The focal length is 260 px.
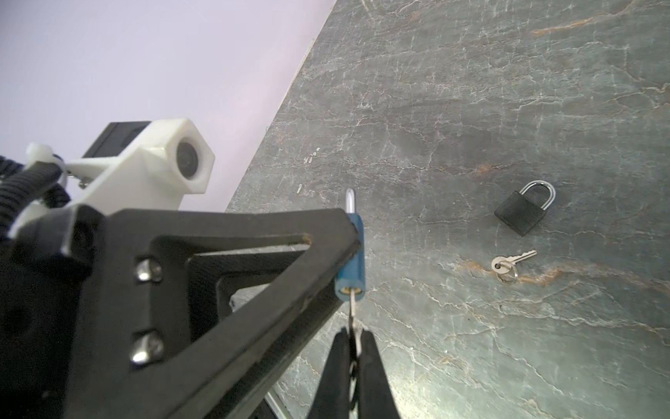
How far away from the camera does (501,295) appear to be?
0.778 ft

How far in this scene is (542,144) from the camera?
9.85 inches

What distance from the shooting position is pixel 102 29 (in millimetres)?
382

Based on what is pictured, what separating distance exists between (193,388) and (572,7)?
1.452ft

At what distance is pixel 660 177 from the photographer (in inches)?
7.68

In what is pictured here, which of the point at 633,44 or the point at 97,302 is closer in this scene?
the point at 97,302

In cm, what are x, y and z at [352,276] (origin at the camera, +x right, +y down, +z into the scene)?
(0.7, 2.1, 9.2)

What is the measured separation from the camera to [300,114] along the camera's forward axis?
49.6 cm

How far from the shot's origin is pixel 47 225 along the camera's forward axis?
3.16 inches

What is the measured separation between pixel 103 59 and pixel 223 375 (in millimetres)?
507

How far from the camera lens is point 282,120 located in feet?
1.719

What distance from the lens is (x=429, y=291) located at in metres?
0.275

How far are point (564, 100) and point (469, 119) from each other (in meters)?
0.089

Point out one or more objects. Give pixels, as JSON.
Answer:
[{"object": "silver key", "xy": [353, 308]}]

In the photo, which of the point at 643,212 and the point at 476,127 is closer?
the point at 643,212

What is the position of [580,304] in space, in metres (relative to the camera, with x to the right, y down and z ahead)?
(0.201, 0.073, 0.205)

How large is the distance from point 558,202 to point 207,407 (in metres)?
0.293

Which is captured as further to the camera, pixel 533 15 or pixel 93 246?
pixel 533 15
